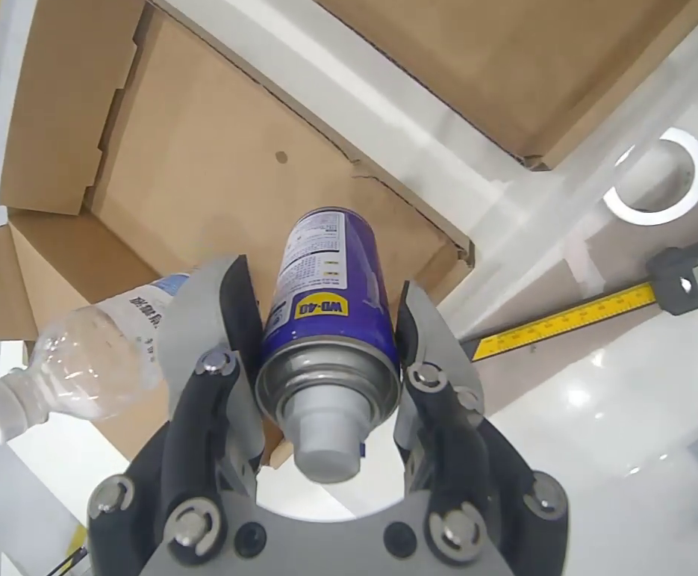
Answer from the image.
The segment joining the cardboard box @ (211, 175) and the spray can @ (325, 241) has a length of 18.6 centimetres.
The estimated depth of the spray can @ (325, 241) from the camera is 13.9 centimetres.
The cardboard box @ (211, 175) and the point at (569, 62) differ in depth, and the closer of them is the point at (569, 62).
